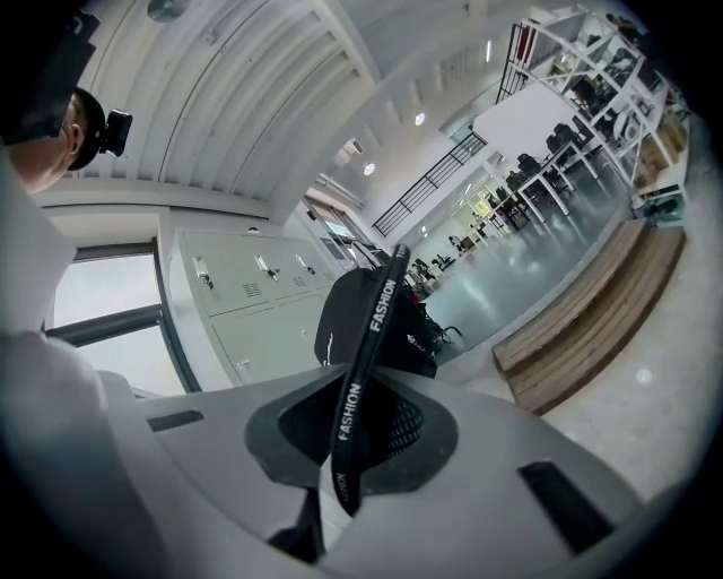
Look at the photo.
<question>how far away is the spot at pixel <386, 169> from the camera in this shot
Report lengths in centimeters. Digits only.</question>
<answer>635.9</answer>
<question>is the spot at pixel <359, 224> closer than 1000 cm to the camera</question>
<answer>Yes.</answer>
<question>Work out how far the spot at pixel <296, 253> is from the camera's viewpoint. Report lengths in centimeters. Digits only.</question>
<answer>105.3</answer>
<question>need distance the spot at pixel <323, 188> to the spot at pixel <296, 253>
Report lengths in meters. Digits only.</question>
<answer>4.929</answer>
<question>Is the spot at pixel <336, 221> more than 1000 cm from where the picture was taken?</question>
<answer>No.</answer>
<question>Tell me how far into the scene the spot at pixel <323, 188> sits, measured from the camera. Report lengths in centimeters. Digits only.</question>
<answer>498.8</answer>
